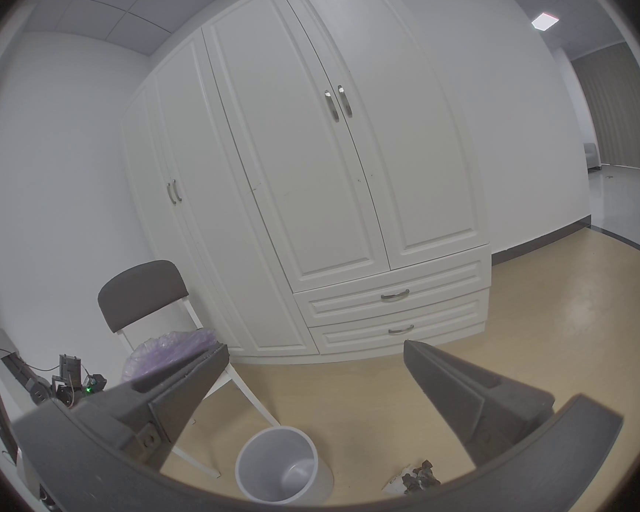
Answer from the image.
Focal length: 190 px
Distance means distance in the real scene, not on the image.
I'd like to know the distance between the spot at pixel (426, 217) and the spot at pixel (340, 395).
779 mm.
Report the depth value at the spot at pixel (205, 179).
683 mm.
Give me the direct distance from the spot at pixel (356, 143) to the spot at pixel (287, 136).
233 mm.
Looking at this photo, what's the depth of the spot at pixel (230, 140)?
611 mm.
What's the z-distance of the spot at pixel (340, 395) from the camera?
710 mm.
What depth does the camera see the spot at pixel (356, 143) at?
554 mm.
